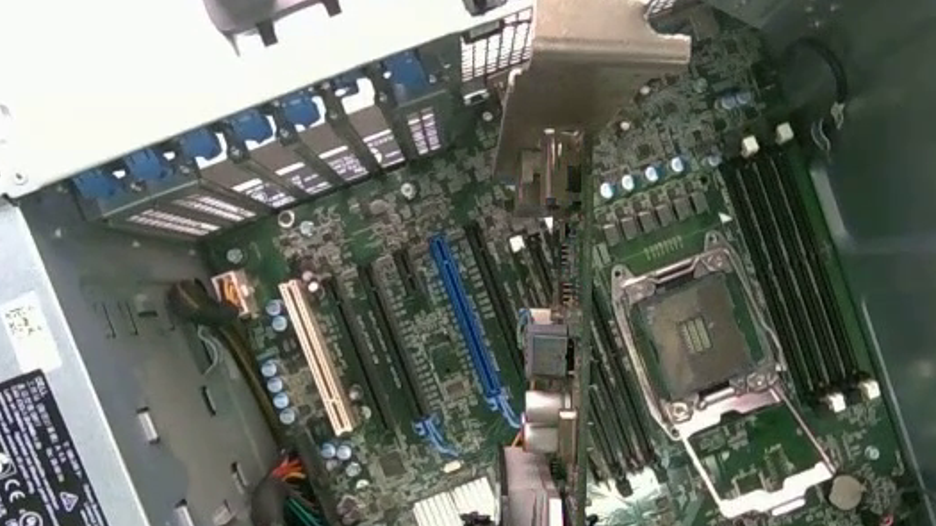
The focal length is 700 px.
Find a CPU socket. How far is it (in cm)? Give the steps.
Location: (705, 355)
Opposite edges: (667, 266), (771, 512)
Size in pixels = √((771 - 667)² + (512 - 266)²) = 267 px
True size ≈ 13.8 cm
Distance from the camera = focal length × true size / size in pixels = 700 × 13.8 / 267 = 36.2 cm
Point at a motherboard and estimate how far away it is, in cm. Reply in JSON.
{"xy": [384, 295], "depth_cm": 38.0}
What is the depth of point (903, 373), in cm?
37.3
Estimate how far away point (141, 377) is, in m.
0.273
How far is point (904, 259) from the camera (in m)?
0.337
